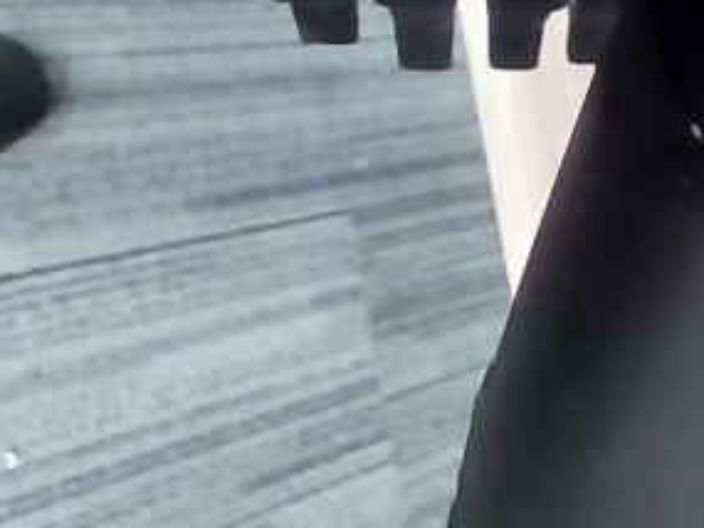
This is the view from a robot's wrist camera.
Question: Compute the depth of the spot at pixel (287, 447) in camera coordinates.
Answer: Somewhere near 54.4cm.

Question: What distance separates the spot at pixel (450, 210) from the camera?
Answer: 58.1cm.

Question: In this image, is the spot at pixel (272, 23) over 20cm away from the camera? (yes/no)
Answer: yes

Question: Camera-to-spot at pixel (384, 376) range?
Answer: Close to 56.5cm.

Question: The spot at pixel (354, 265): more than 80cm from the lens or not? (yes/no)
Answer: no

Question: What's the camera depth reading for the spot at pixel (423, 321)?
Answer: About 57.5cm from the camera.

